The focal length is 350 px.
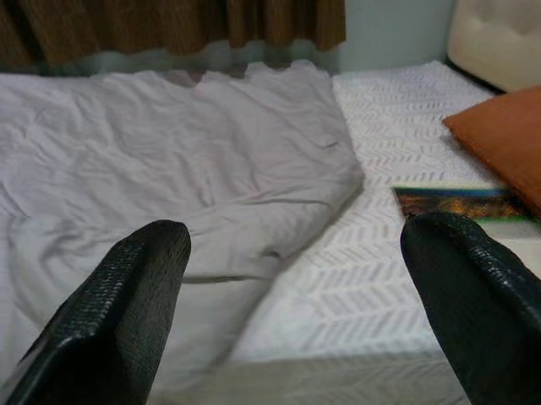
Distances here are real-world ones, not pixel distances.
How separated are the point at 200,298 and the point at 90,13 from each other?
1.03m

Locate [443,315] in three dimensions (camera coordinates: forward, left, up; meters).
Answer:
(0.081, -0.040, -0.027)

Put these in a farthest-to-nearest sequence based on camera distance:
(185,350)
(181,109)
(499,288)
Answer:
(181,109)
(185,350)
(499,288)

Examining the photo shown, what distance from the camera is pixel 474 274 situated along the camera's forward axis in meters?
0.07

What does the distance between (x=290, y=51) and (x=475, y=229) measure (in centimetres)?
111.4

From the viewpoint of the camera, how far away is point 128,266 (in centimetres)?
6.9

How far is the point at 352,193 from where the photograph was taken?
57.6cm

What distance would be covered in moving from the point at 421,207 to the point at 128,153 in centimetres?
59.4

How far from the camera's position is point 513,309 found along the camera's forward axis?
59 millimetres

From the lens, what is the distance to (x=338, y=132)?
74.8 cm

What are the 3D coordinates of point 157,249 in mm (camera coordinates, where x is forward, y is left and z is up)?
(79, 27, -11)

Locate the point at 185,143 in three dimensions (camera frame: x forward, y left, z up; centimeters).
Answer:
(75.3, 19.4, 12.8)

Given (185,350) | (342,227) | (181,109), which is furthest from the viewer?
(181,109)

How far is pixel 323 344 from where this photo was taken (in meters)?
0.40

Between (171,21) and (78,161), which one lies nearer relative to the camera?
(78,161)

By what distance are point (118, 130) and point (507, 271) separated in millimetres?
882

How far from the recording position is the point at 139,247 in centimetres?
7.7

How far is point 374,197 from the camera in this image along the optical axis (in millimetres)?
588

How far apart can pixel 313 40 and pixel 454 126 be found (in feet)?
1.76

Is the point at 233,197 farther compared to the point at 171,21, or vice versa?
the point at 171,21

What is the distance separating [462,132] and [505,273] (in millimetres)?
688

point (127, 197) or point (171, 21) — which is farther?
point (171, 21)

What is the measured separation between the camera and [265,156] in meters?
0.68
